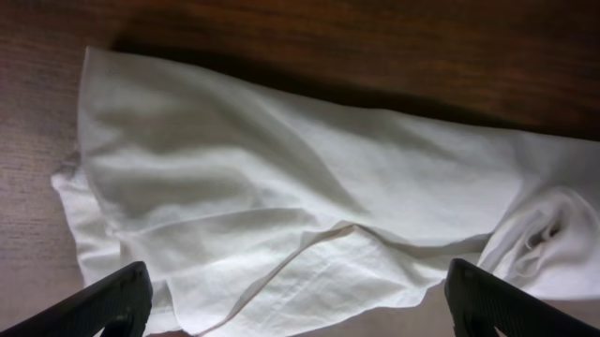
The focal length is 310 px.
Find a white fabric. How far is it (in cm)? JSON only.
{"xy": [296, 205], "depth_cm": 16.4}
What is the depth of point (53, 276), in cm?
18.6
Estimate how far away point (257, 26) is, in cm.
13.6
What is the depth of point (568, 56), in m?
0.164
